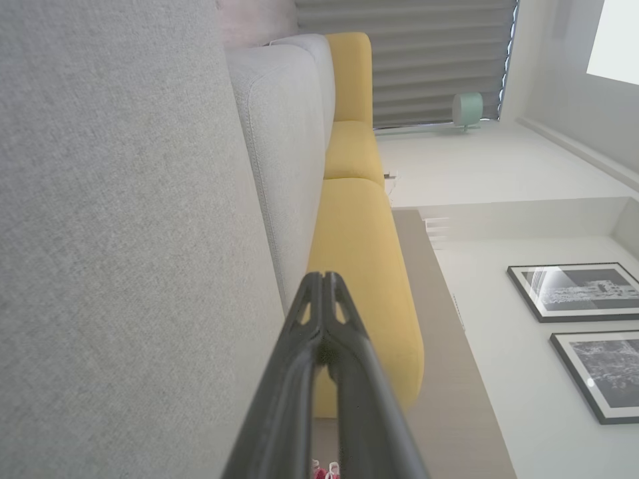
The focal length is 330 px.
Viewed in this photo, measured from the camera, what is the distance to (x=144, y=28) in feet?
0.669

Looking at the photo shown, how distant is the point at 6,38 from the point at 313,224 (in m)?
0.930

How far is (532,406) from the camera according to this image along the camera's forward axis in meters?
1.162

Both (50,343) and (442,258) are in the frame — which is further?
(442,258)

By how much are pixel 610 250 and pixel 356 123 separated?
191.7cm

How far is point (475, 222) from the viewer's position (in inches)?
80.89

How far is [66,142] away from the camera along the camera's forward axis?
0.469ft

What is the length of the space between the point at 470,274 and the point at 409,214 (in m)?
0.495

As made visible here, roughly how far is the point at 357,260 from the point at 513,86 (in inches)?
133.42

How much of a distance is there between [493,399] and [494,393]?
0.087ft

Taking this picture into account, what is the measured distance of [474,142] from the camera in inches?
117.60

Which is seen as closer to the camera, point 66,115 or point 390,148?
point 66,115

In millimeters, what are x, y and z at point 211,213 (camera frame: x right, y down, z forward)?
(-90, -21, 272)

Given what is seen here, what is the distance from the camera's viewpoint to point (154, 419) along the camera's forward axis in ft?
0.619

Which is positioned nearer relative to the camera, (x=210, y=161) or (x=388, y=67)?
(x=210, y=161)

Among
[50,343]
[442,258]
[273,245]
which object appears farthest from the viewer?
[442,258]

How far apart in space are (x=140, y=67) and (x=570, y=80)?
3659 millimetres

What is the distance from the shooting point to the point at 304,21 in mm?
3222

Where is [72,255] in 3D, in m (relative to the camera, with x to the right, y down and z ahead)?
(-0.110, 0.007, 0.143)

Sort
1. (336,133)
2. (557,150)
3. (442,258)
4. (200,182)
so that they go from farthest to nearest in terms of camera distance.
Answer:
(557,150) > (336,133) > (442,258) > (200,182)

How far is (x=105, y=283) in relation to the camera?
6.27 inches

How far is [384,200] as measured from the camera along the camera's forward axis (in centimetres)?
152.6

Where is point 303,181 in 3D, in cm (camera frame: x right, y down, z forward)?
(-3.9, -14.6, 82.5)
